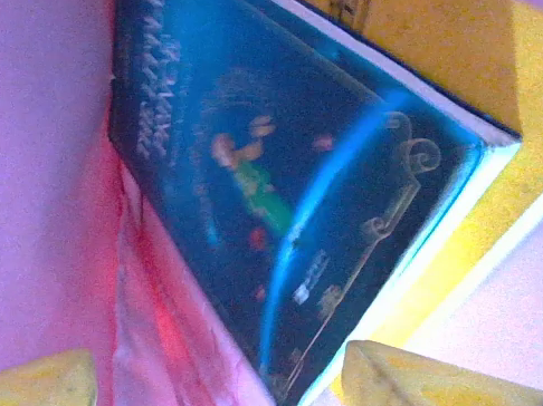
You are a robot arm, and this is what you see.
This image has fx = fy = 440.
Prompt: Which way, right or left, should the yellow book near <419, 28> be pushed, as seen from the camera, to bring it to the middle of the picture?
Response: left

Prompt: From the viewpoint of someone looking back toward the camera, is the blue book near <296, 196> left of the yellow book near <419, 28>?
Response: no

